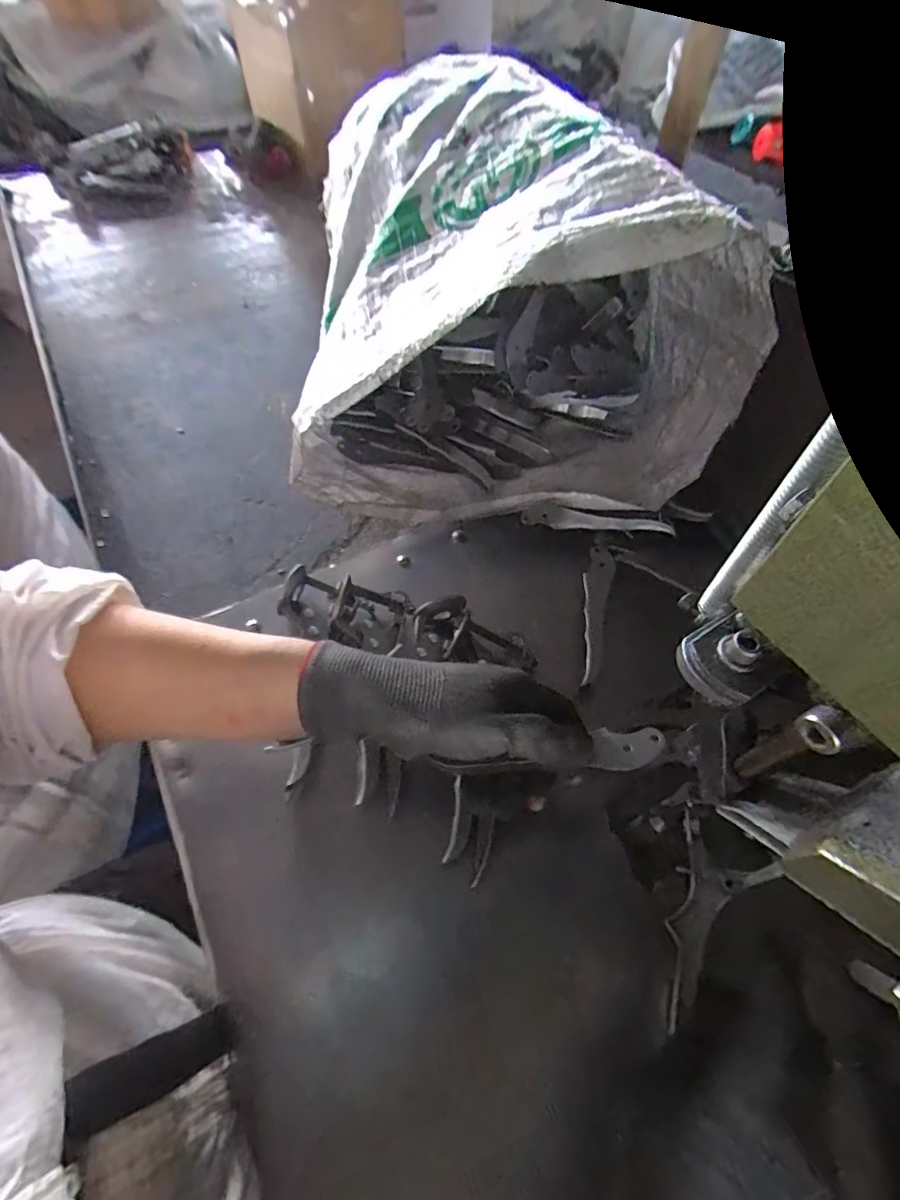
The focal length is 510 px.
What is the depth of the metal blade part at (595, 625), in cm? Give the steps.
Opposite edges: (603, 544), (580, 692)
Actual span ≈ 12.0 cm
Span in the image = √((603 - 580)² + (692 - 544)²) = 150 px
Distance from the camera = focal length × actual span / span in the image = 510 × 12.0 / 150 = 40.8 cm
